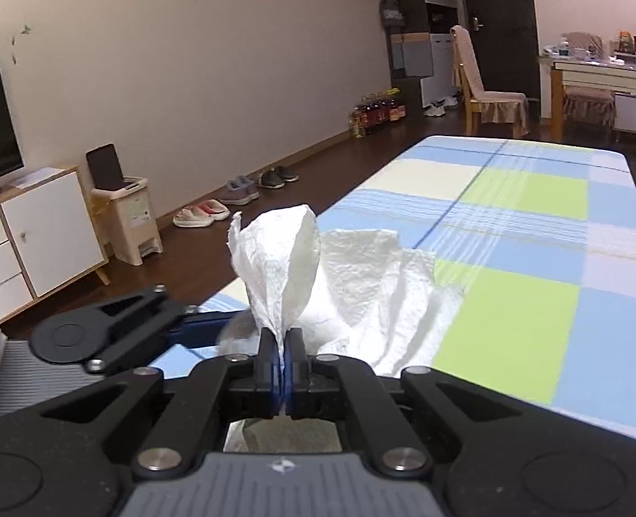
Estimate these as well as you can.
Query: Out of the point at (x=568, y=154) and the point at (x=561, y=403), which is closer in?
Result: the point at (x=561, y=403)
Query: what depth is the point at (x=310, y=150) at
Result: 3.80 m
Query: Distance between the point at (x=26, y=278) and the point at (x=43, y=77) please
Result: 1.11 m
Query: Estimate depth: the point at (x=26, y=278).
Result: 1.60 m
Query: Checking: how far is the point at (x=43, y=77) from my camera right now?
Result: 1.77 m
Query: distance camera the point at (x=606, y=141)
Result: 3.09 m
Query: How far away from the viewer does the point at (x=481, y=112) sit?
Result: 2.95 m
